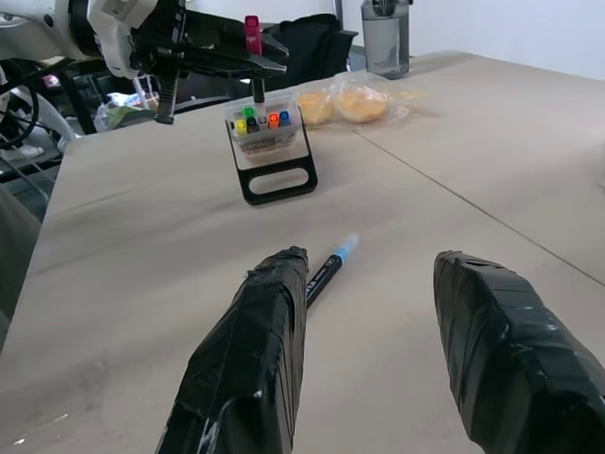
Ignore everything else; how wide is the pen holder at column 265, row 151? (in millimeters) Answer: Roughly 79 millimeters.
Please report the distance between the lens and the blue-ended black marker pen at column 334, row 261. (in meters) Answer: Roughly 0.295 meters.
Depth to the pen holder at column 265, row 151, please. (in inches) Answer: Roughly 15.8 inches.
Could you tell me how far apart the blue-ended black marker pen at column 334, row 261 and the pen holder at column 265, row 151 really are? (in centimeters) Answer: Roughly 16.2 centimeters.
